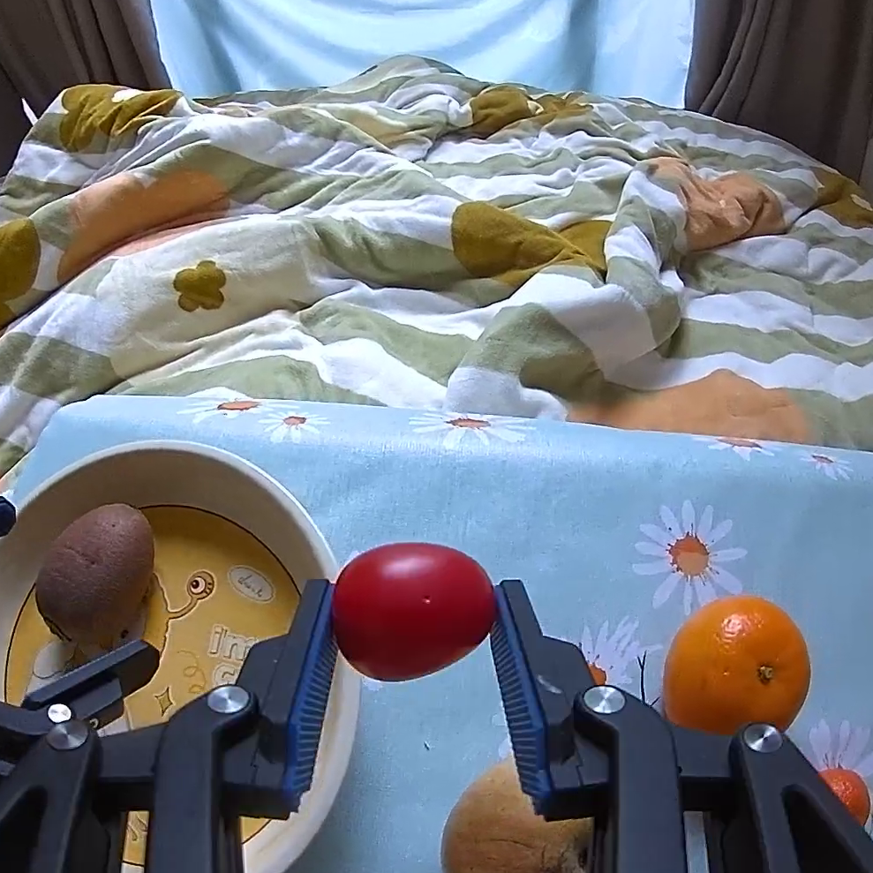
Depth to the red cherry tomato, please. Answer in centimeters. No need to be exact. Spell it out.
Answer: ten centimetres
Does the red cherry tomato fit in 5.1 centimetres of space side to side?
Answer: yes
